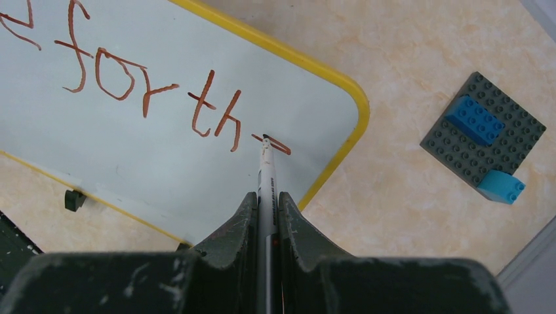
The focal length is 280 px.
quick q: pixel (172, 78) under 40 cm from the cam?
Yes.
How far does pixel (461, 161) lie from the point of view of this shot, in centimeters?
I'd say 38.3 cm.
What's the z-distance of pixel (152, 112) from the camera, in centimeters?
Around 20.4 cm.
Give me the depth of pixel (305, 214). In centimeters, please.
Roughly 38.0 cm.
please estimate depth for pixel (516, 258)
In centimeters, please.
I'd estimate 39.8 cm.
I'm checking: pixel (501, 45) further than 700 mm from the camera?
No.
